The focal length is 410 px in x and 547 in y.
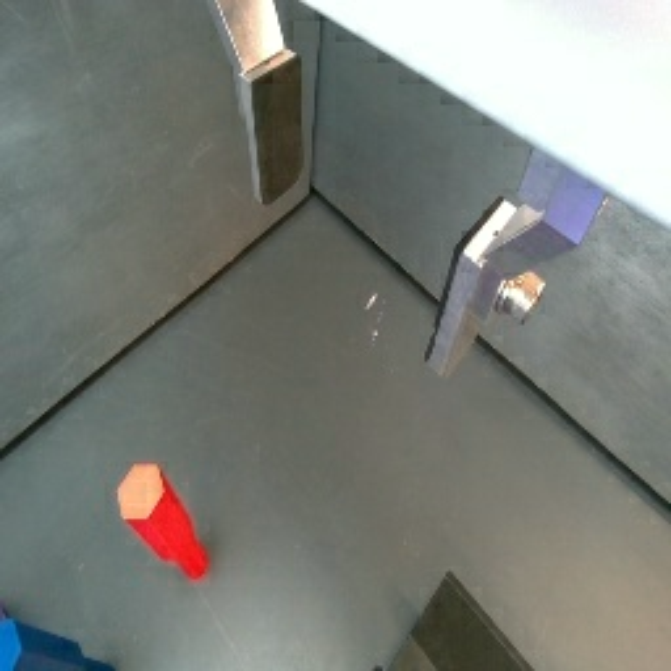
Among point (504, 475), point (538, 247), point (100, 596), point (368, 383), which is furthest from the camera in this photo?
point (368, 383)

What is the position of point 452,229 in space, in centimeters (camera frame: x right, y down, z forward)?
(10.9, -7.1, 35.8)

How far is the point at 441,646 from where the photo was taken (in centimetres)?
23.9

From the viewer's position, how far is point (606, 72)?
0.194 feet

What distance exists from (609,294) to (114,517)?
0.370m

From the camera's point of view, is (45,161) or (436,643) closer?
(436,643)

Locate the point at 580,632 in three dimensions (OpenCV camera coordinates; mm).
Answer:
(159, 139, 255)

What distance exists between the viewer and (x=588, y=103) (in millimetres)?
61

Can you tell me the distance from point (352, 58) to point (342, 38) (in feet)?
0.062

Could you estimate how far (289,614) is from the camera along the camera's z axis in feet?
0.855

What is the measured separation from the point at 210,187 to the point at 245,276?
6.8 cm

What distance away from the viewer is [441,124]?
0.336m

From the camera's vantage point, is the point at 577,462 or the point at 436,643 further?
the point at 577,462

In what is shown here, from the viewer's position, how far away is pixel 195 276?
0.375 meters

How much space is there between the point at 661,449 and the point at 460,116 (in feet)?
0.768

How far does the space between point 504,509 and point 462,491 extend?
0.030m

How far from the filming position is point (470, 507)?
0.956 feet

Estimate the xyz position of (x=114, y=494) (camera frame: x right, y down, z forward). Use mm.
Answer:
(-155, 85, 296)

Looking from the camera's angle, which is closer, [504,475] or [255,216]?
[504,475]

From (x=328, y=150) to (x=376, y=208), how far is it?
0.070 metres

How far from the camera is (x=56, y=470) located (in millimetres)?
304

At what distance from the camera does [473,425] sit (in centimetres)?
32.1

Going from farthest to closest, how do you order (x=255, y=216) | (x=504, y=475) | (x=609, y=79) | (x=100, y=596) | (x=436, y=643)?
(x=255, y=216), (x=504, y=475), (x=100, y=596), (x=436, y=643), (x=609, y=79)
